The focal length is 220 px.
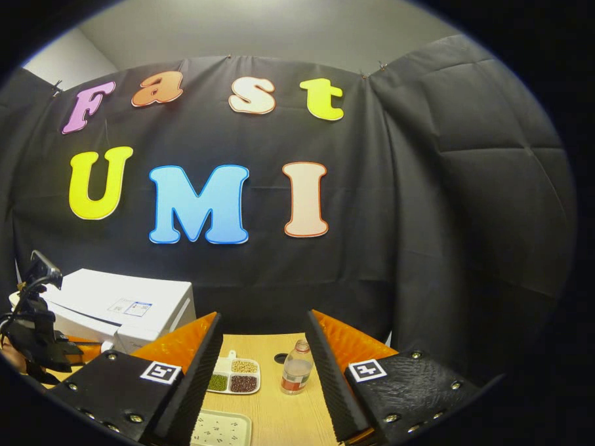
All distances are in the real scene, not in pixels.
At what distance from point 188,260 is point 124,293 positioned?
11.30 inches

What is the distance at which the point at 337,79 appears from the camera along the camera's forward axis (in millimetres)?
788

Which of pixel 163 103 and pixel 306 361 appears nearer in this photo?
pixel 306 361

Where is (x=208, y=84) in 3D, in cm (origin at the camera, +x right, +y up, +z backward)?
(-32.9, 65.9, -62.1)

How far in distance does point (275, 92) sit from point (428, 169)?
2.212 ft

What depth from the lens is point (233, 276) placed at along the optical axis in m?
0.66

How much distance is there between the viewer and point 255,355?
0.49 m

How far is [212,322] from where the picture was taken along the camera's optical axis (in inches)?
4.72

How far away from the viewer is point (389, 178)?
0.75 metres

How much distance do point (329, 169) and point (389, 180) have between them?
0.793 ft

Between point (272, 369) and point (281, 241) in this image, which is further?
point (281, 241)

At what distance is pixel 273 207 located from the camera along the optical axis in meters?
0.70

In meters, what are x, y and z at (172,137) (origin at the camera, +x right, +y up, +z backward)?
(-0.431, 0.356, -0.588)

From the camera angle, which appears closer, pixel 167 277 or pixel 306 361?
pixel 306 361

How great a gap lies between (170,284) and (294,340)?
0.44 meters

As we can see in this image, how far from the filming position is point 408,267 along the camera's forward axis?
0.61 metres

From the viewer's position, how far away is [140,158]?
54.9cm

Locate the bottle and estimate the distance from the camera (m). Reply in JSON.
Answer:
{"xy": [296, 368], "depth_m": 0.323}
